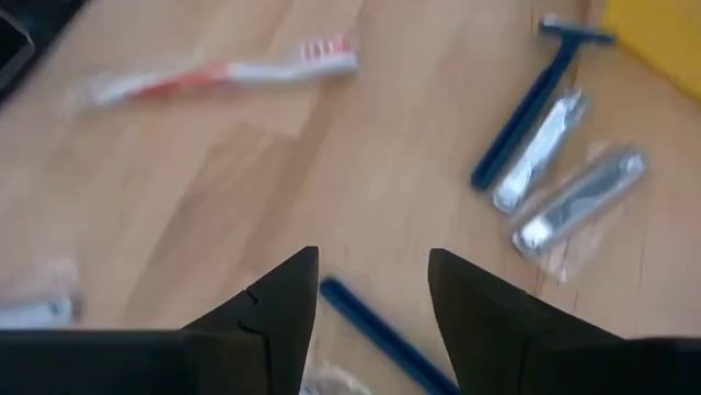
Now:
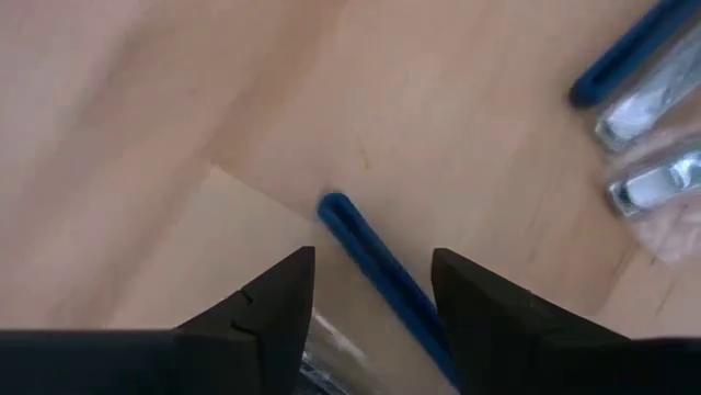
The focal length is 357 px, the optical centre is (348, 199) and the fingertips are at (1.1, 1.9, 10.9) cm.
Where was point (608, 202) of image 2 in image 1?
[515, 249]
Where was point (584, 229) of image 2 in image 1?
[503, 270]
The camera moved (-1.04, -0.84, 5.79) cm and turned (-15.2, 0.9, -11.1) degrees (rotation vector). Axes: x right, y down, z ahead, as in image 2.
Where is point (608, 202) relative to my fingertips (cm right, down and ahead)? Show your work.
Same point in image 1: (515, 249)
Lens distortion: small
Without the rotation = (515, 249) rotated by (15.2, -0.9, 11.1) degrees = (503, 185)
Shift in x = 503 - 608 = -105 px
Pixels from centre = 503 - 348 = 155 px
Depth = (focal length · move right - pixels from centre · move ahead) / shift = (357 · (-1.04) - 155 · 5.79) / (-105) = (-371.28 - 897.45) / (-105) = -1268.73 / (-105) = 12.1 cm
Right of the camera = (x - centre x) · depth / focal length = (608 - 348) · 12.1 / 357 = 8.8 cm
Down from the camera = (y - centre y) · depth / focal length = (202 - 199) · 12.1 / 357 = 0.1 cm
From the fingertips = (right, down, depth) - fingertips = (8.8, 0.1, 12.1) - (1.1, 1.9, 10.9) = (7.7, -1.8, 1.2) cm
Between the fingers? no
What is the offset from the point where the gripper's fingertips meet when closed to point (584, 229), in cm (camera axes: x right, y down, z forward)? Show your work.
Same point in image 1: (503, 270)
Lens distortion: small
Without the rotation = (503, 270) rotated by (15.2, -0.9, 11.1) degrees = (485, 202)
Shift in x = 485 - 584 = -99 px
Pixels from centre = 485 - 348 = 137 px
Depth = (focal length · move right - pixels from centre · move ahead) / shift = (357 · (-1.04) - 137 · 5.79) / (-99) = (-371.28 - 793.23) / (-99) = -1164.51 / (-99) = 11.8 cm
Right of the camera = (x - centre x) · depth / focal length = (584 - 348) · 11.8 / 357 = 7.8 cm
Down from the camera = (y - centre y) · depth / focal length = (229 - 199) · 11.8 / 357 = 1.0 cm
From the fingertips = (right, down, depth) - fingertips = (7.8, 1.0, 11.8) - (1.1, 1.9, 10.9) = (6.7, -0.9, 0.9) cm
Between the fingers? no
